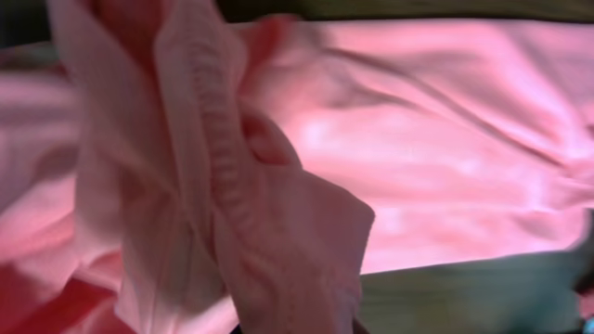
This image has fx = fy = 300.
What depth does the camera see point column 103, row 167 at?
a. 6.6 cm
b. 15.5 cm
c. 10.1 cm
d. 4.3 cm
b. 15.5 cm

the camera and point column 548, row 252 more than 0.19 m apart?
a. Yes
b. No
a. Yes

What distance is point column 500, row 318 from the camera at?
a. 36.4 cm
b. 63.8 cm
a. 36.4 cm

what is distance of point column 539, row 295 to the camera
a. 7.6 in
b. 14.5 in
b. 14.5 in

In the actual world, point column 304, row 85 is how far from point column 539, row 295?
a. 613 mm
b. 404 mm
b. 404 mm

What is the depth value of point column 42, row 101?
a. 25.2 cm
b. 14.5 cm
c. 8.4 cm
b. 14.5 cm

